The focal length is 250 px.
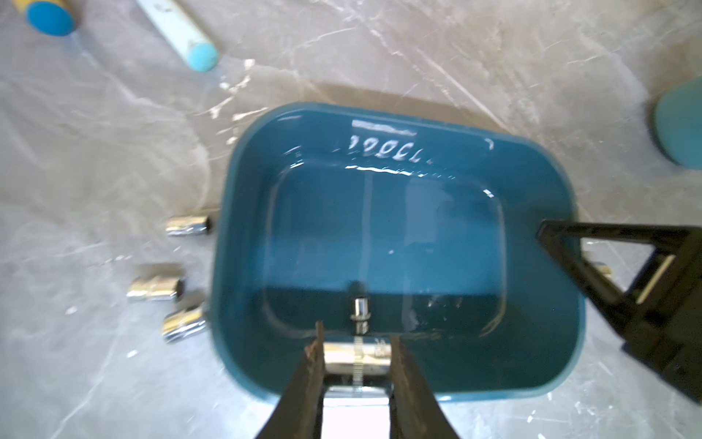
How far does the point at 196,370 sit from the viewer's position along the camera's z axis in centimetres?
18.0

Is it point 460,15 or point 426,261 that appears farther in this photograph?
point 460,15

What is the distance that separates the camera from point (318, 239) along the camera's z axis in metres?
0.204

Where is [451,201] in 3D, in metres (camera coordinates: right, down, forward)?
(0.094, -0.010, 0.232)

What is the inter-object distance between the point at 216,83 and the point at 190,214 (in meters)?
0.106

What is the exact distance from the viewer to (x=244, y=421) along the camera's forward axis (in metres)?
0.181

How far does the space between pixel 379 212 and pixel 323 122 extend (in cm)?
8.9

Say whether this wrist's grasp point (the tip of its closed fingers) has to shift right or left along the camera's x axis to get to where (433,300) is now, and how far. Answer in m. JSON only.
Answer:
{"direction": "right", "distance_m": 0.071}

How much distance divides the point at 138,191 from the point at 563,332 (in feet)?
1.092

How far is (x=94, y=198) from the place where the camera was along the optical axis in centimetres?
18.2

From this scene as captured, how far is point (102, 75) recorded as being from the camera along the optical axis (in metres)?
0.194

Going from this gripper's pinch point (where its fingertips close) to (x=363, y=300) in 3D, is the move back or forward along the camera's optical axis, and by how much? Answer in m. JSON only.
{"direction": "forward", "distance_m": 0.107}

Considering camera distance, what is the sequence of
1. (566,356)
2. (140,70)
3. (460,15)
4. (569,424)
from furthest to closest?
(460,15)
(569,424)
(140,70)
(566,356)

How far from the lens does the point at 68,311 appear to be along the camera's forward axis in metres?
0.170

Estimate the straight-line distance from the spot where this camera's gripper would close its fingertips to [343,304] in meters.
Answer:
0.108

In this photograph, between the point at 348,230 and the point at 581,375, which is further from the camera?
the point at 581,375

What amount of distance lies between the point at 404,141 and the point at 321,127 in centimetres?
6.3

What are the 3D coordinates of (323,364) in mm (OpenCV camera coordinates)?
(-10, 47, 82)

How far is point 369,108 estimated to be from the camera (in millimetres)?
232

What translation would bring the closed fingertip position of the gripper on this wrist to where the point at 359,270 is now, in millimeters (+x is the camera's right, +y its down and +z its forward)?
(6, -5, 112)

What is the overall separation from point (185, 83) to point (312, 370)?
0.765ft

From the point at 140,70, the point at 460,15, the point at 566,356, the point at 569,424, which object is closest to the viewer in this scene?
the point at 566,356

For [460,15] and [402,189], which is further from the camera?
[460,15]

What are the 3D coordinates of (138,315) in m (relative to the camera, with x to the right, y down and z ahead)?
(-0.156, 0.070, 0.178)

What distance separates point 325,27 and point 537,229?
0.849 ft

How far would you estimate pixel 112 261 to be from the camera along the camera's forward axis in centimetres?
17.9

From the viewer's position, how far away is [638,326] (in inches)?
4.26
